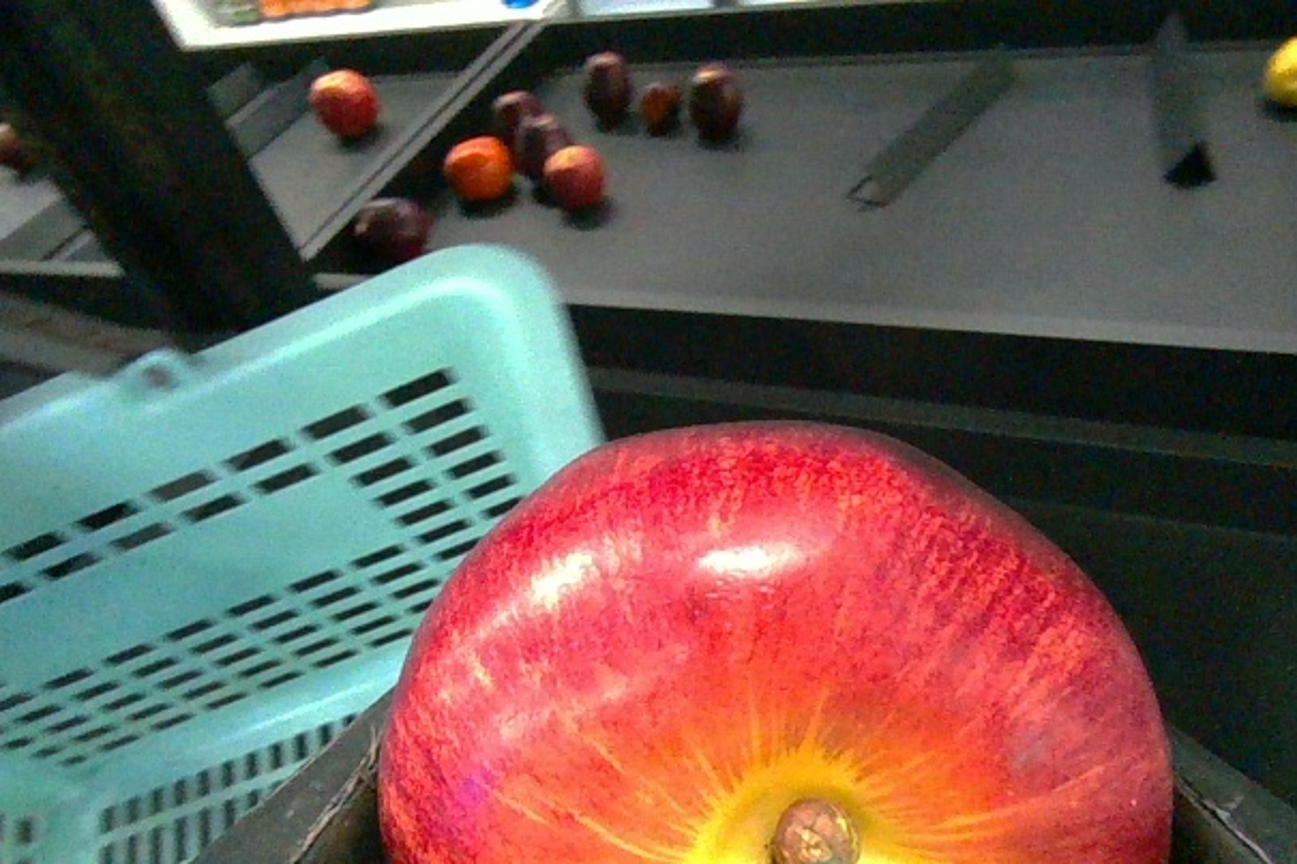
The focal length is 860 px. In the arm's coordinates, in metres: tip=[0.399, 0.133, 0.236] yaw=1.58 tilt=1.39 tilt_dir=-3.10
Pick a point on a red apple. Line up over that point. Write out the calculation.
Red apple: pixel (772, 732)
Going straight down, the gripper lands at: (753, 716)
Error right in the image ~ 0.003 m
Error up in the image ~ -0.022 m
Image right, in the arm's axes = (cos(yaw), sin(yaw)) = (cos(1.58), sin(1.58)) = (-0.009, 1.000)
Image up, in the arm's axes = (-sin(yaw), cos(yaw)) = (-1.000, -0.009)
Move = error right * image right + error up * image up = 0.003 * (-0.009, 1.000) + (-0.022) * (-1.000, -0.009) = (0.022, 0.003) m
New position = tip + move = (0.399, 0.133) + (0.022, 0.003) = (0.421, 0.136) m
Length of the move = sqrt(0.022**2 + 0.003**2) = 0.022 m
Lined up before moving (within 0.02 m)? 0.022 >= 0.02, so no
